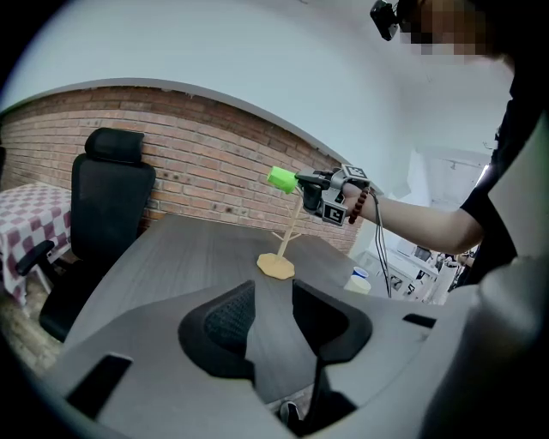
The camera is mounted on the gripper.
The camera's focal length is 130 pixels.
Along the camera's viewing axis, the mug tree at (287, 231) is 490 millimetres out.
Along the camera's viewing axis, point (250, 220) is 874 millimetres out.
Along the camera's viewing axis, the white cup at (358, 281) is 402 millimetres out.
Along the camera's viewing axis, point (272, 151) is 787 millimetres out.
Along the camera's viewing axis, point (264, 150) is 767 millimetres out.
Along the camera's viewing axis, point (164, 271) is 295 millimetres out.
